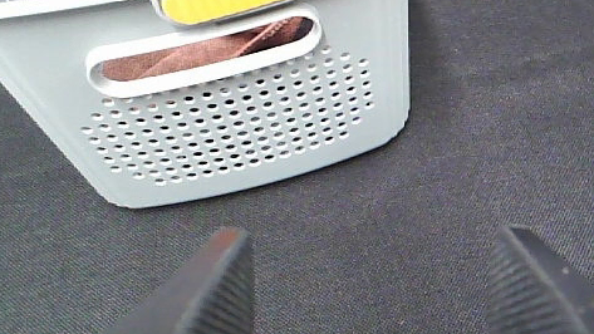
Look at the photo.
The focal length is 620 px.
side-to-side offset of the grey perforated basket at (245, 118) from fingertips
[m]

Left by 0.070 metres

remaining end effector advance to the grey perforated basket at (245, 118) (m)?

0.245 metres

